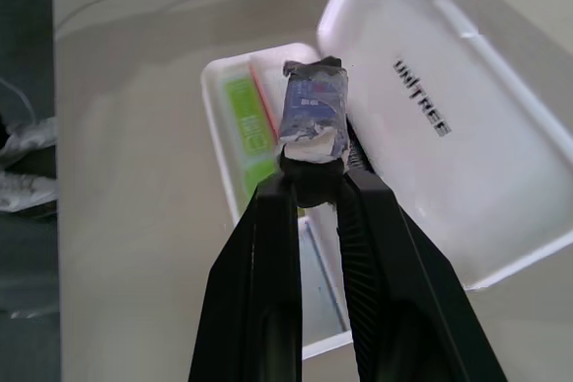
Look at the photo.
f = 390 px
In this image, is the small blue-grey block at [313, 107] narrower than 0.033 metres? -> Yes.
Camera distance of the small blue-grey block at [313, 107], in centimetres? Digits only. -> 10.2
